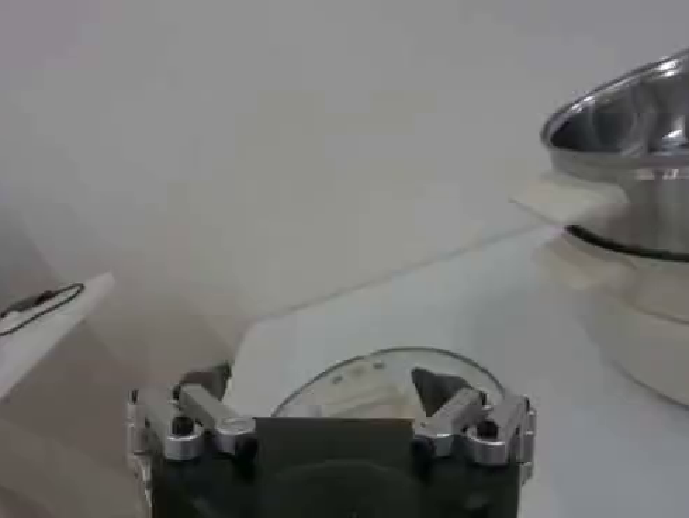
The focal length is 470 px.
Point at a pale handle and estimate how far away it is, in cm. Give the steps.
Position in the image: (565, 199)
Opposite edges: (523, 191), (617, 212)
Apparent size = √((617 - 523)² + (212 - 191)²) = 96 px
Real size ≈ 6.9 cm
Depth = focal length · real size / apparent size = 470 · 6.9 / 96 = 33.8 cm
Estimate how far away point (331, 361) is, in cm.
64.3
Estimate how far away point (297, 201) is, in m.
0.749
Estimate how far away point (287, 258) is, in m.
0.793
